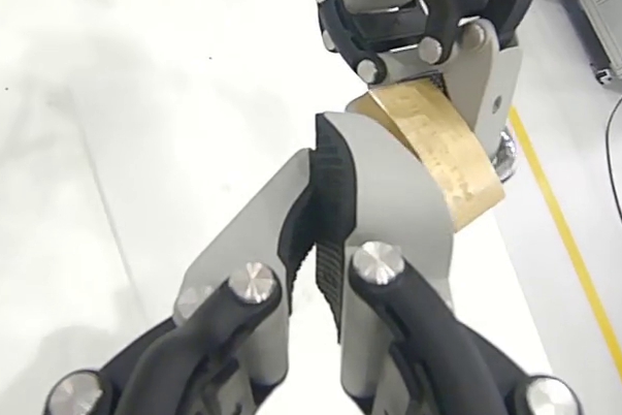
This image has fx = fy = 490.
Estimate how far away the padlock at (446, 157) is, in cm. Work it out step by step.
Actual span ≈ 5.1 cm
Endpoints: (386, 86), (489, 208)
Span in pixels = sqrt((489 - 386)^2 + (208 - 86)^2) = 160 px
Distance = focal length * actual span / span in pixels = 490 * 5.1 / 160 = 15.6 cm
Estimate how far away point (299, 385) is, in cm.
31.2
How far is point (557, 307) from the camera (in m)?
1.828
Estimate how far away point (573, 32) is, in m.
3.048
